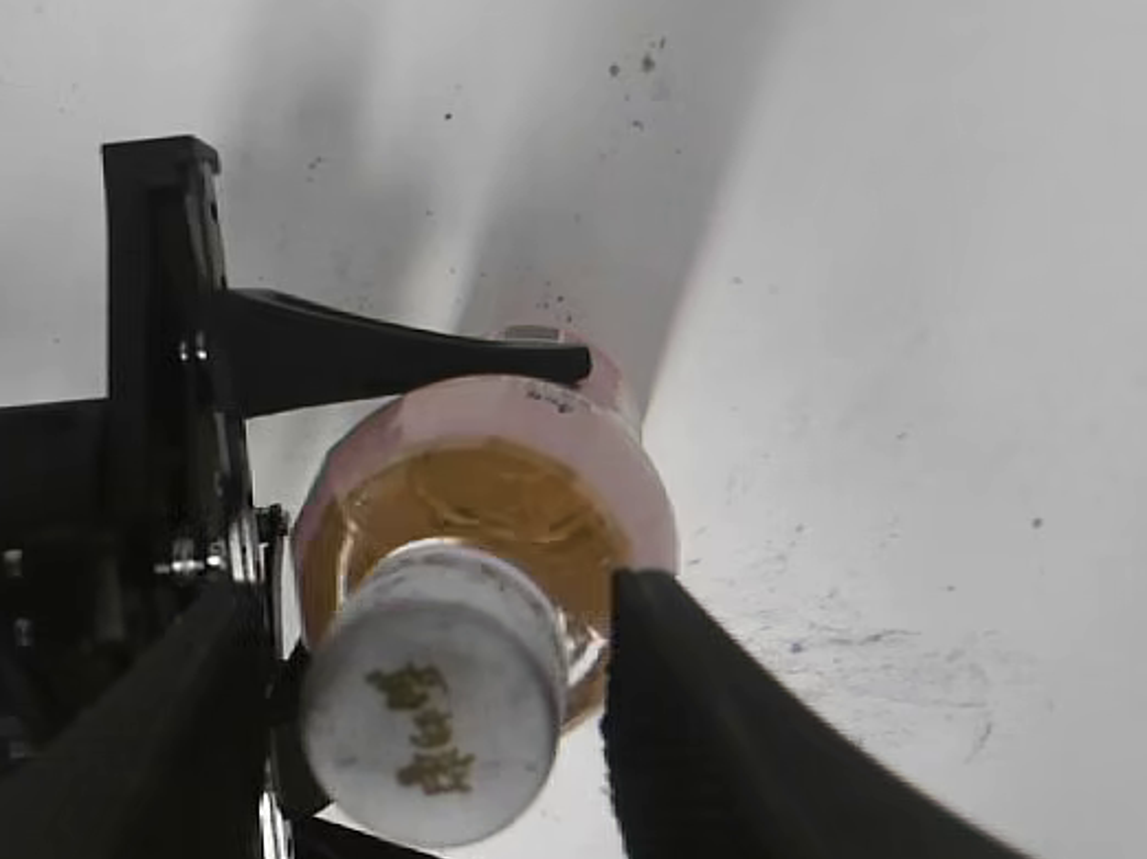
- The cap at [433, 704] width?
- 2.8 centimetres
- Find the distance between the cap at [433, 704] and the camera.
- 11.6 centimetres
